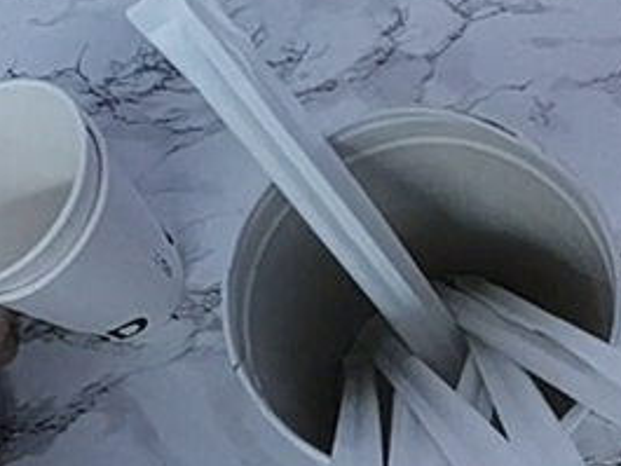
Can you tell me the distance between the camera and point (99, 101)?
1.490 feet

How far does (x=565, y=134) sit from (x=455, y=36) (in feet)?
0.265

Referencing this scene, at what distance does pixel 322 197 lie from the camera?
0.228m

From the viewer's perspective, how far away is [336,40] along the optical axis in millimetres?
429

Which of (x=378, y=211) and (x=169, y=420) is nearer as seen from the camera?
(x=378, y=211)

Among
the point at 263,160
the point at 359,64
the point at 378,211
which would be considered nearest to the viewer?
the point at 263,160

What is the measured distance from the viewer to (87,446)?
0.374 metres

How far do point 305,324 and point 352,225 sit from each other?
0.037m

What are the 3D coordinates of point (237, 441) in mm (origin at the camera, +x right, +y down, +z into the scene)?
(-32, 95, 358)

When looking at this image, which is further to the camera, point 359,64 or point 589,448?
point 359,64

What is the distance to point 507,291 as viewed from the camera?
278 mm

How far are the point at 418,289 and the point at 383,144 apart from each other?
47 millimetres

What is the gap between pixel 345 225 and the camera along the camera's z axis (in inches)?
9.21

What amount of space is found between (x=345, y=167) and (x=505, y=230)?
60mm

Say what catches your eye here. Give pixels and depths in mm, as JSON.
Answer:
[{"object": "small white cup", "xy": [104, 279], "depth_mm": 316}, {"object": "big white cup", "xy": [291, 345], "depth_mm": 242}]

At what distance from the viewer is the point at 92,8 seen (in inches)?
19.15

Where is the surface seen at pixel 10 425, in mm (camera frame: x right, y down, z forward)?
(-153, 100, 389)

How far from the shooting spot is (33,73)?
0.478m
